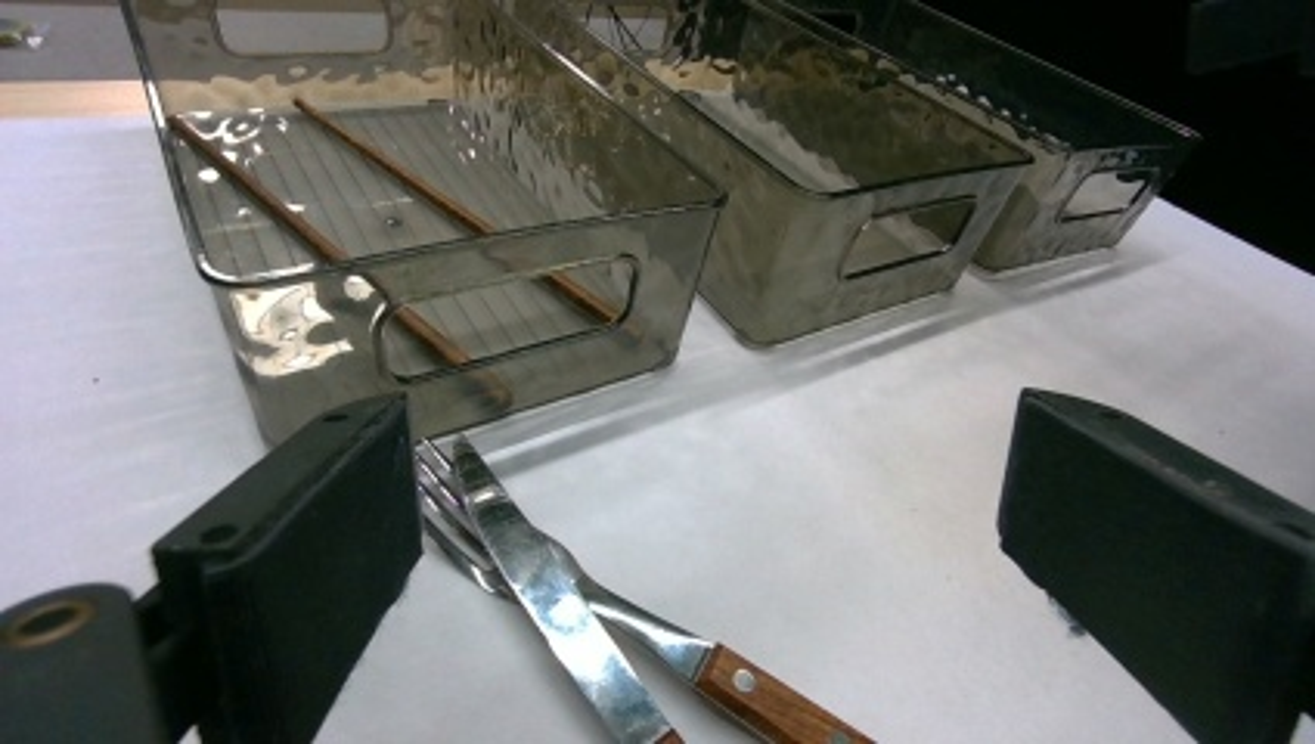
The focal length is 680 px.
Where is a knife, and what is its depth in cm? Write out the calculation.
Position in the image: (541, 578)
Opposite edges: (531, 615), (575, 586)
Size in the image = sqrt((575 - 531)^2 + (615 - 586)^2) = 53 px
True size: about 1.4 cm
Distance = focal length * true size / size in the image = 680 * 1.4 / 53 = 18.0 cm
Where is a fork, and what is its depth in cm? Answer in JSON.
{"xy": [770, 708], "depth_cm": 16.9}
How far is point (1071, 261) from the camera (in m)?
0.42
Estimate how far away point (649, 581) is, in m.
0.20
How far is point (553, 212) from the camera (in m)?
0.33
